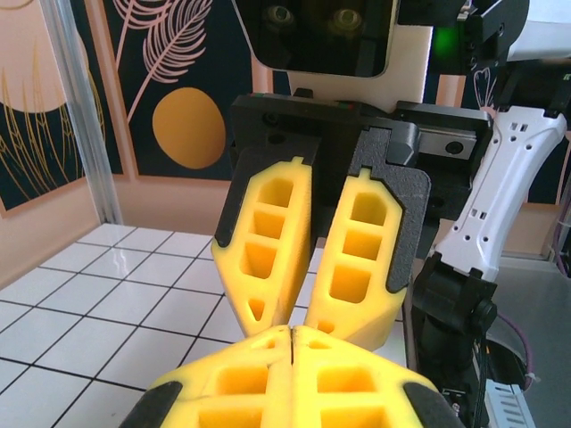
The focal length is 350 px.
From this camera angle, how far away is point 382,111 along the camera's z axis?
0.464 ft

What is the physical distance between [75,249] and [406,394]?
842mm

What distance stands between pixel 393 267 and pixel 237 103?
84 mm

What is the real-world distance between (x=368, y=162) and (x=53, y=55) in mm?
870

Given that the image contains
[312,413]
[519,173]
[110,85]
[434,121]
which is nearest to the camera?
[312,413]

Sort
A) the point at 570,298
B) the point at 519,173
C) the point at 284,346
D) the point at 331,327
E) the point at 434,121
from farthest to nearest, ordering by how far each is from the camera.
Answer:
the point at 570,298 > the point at 519,173 > the point at 434,121 > the point at 331,327 > the point at 284,346

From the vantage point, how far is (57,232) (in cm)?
79.0

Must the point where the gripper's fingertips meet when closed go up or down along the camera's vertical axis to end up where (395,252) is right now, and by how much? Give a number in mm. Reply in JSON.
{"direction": "up", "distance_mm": 23}

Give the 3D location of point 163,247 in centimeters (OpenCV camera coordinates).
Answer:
(-25.9, 6.8, 75.9)

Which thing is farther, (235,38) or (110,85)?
(110,85)

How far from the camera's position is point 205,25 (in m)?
0.679

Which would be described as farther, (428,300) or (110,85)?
(110,85)

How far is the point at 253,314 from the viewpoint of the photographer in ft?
0.346

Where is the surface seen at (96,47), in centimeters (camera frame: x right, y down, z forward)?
(-40.1, -36.1, 74.9)

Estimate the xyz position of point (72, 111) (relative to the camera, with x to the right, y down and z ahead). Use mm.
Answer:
(-479, -236, 794)

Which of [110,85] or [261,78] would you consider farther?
[110,85]

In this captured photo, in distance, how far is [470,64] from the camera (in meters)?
0.201

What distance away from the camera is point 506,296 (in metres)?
0.594

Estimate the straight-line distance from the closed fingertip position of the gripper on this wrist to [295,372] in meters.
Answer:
0.026

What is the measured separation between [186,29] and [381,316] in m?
0.745

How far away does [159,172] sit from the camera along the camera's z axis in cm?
84.7

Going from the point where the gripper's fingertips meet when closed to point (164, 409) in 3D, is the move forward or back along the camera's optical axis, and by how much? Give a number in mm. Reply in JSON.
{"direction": "back", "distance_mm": 37}

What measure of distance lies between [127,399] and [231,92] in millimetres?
571

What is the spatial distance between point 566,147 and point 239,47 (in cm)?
62.2

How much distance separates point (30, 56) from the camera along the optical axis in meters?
0.694

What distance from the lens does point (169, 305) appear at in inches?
23.17

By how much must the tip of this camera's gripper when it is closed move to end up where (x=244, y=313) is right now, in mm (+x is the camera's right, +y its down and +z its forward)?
(-13, -6, 9)
